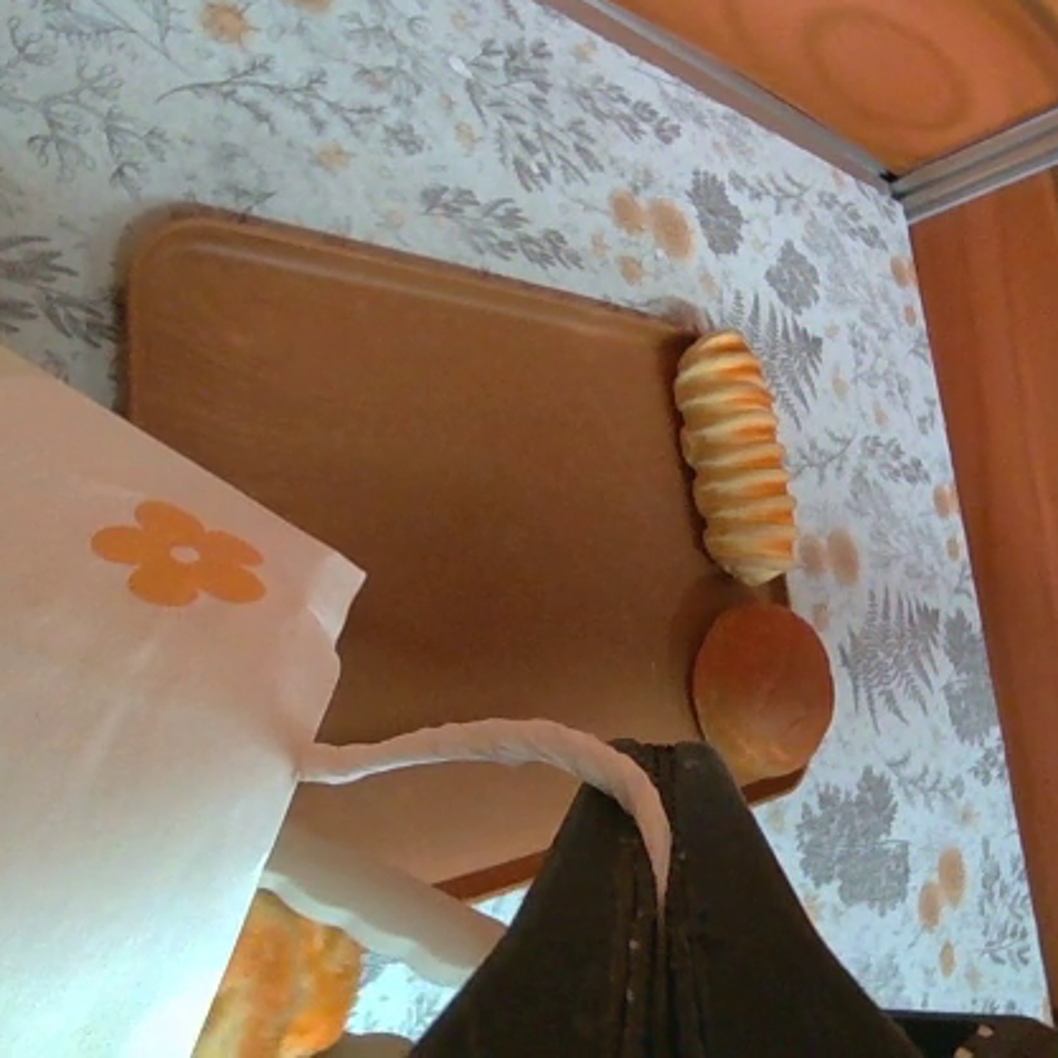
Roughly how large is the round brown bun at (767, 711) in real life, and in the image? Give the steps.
Physical size ≈ 9.1 cm
Endpoints: (741, 606), (783, 776)
Size in pixels = √((783 - 741)² + (776 - 606)²) = 175 px
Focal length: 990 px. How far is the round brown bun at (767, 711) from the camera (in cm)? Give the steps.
Depth = focal length × physical size / size in pixels = 990 × 9.1 / 175 = 51.5 cm
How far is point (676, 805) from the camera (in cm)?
7.6
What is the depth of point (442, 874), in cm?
39.2
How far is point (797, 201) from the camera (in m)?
0.76
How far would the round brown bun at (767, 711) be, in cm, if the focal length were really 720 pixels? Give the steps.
Depth = focal length × physical size / size in pixels = 720 × 9.1 / 175 = 37.4 cm
